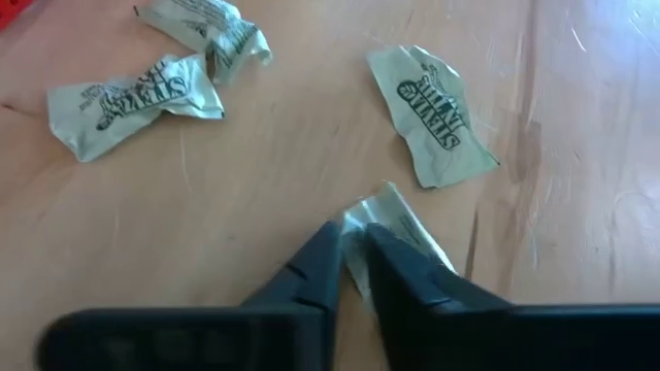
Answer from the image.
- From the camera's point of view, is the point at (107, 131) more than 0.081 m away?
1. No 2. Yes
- 2
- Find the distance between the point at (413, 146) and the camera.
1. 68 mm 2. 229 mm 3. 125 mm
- 3
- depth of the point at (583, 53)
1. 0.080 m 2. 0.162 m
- 2
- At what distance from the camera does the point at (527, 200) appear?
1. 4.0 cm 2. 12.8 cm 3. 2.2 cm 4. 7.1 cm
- 2
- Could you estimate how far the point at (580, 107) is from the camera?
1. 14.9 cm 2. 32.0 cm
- 1
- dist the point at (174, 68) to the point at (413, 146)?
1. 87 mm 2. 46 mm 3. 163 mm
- 1
